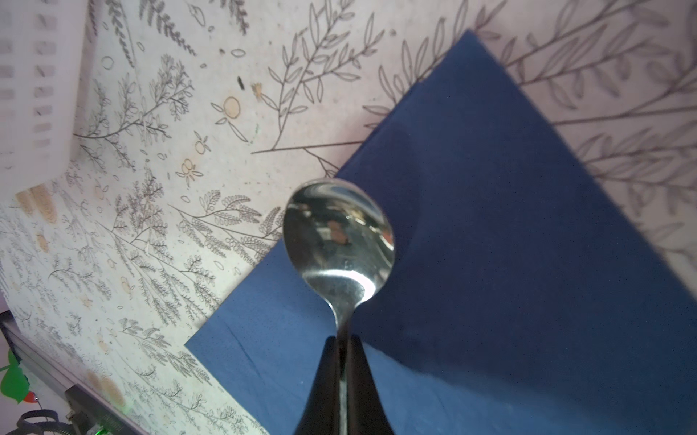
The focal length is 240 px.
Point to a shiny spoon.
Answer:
(339, 233)

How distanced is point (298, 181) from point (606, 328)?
0.342ft

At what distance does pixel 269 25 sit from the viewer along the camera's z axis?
85mm

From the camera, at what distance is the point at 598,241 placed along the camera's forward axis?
6.3 cm

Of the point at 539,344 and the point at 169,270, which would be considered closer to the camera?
the point at 539,344

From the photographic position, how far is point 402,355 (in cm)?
9.7

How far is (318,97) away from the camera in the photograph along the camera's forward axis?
0.278 feet

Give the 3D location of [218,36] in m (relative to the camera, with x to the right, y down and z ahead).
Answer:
(-0.049, -0.063, 0.094)

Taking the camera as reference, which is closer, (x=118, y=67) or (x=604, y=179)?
(x=604, y=179)

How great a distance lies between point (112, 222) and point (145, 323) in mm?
77

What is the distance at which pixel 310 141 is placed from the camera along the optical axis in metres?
0.090

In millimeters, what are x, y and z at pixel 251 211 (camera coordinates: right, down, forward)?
(-43, 0, 112)

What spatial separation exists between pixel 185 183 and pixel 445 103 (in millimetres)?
124

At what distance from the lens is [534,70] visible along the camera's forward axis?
0.061 metres

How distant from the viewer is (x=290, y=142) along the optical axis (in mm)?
94

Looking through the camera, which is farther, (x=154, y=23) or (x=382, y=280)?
(x=154, y=23)

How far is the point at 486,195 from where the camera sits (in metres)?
0.070
